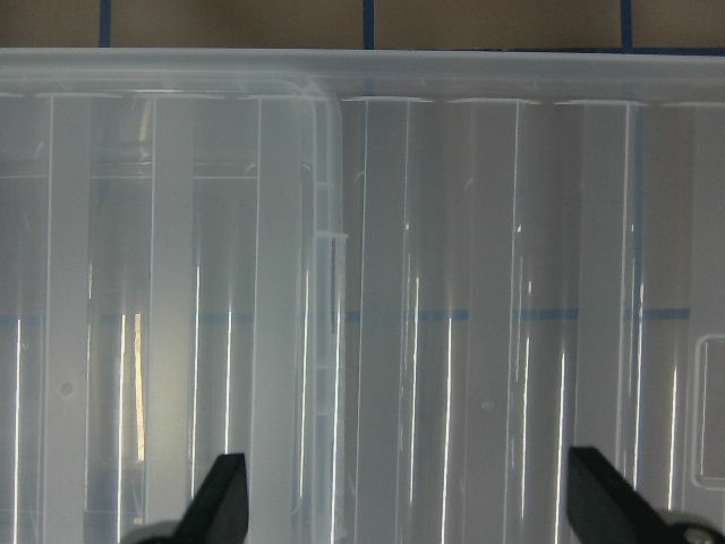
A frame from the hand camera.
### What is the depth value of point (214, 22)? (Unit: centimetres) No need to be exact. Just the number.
50

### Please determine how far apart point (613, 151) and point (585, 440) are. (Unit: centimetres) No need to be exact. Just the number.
27

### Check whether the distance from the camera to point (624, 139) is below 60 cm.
Yes.

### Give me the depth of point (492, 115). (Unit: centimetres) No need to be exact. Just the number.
48

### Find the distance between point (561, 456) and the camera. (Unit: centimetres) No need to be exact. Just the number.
48

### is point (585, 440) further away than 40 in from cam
No.

